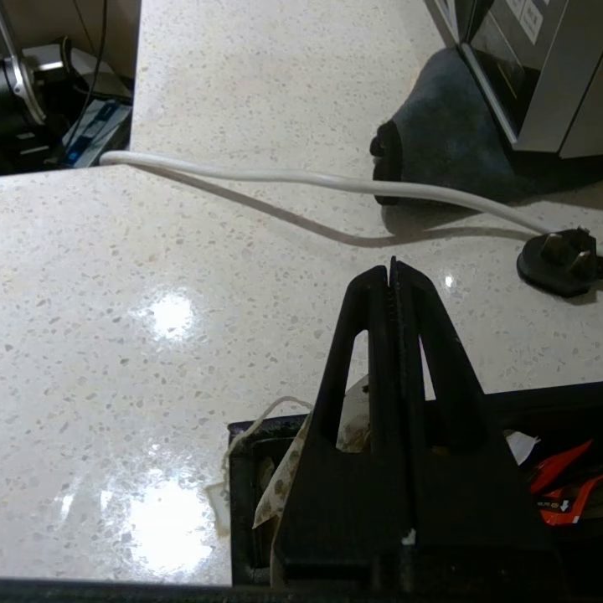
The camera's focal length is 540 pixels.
[INFO] width of the plug at (x=557, y=258) in scene (cm): 4.0
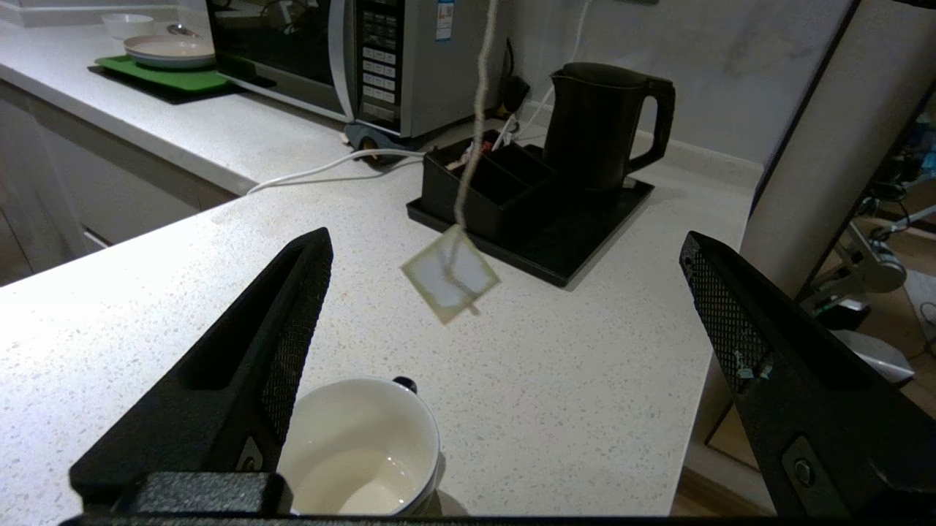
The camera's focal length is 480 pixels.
[INFO] width of the kettle in scene (cm): 18.1
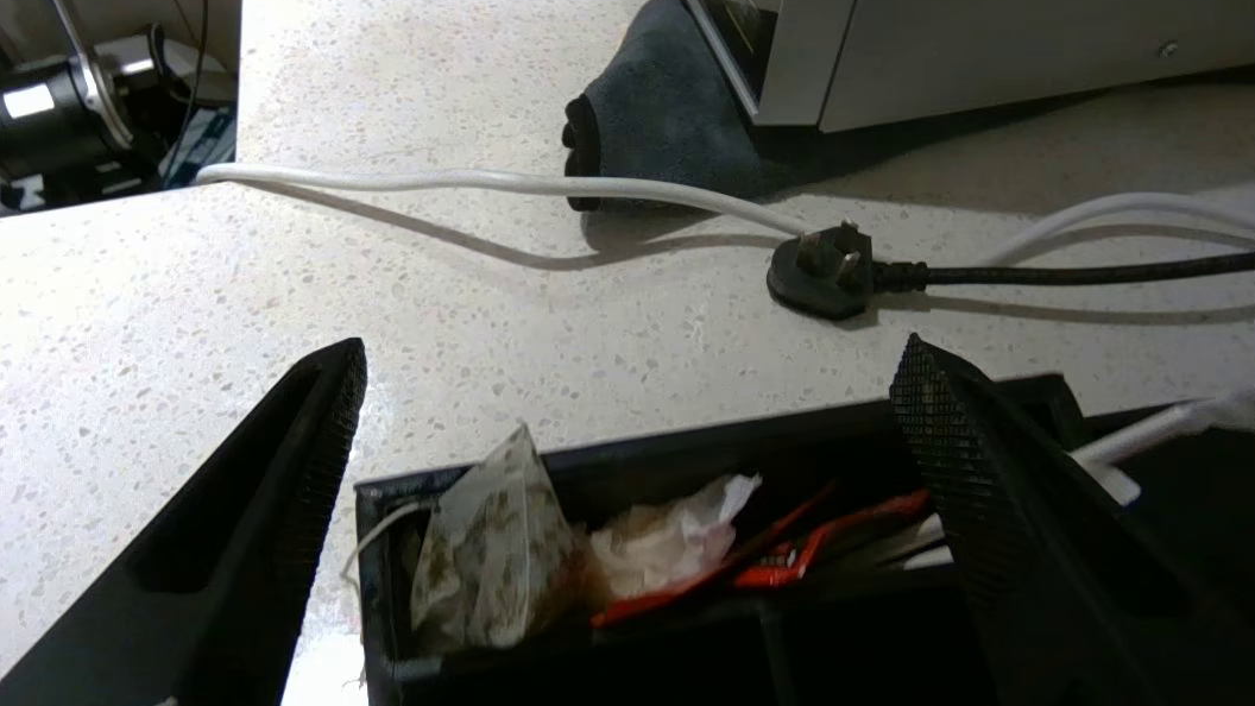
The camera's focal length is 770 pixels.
[INFO] width of the tea bag at (x=503, y=549) in scene (cm): 3.5
